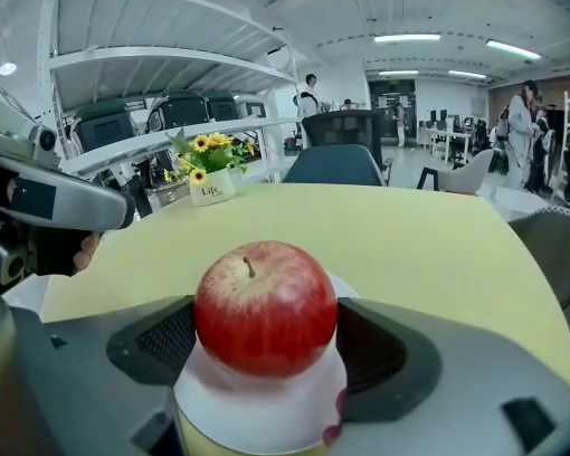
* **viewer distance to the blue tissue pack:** No blue tissue pack in view.
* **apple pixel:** 265,309
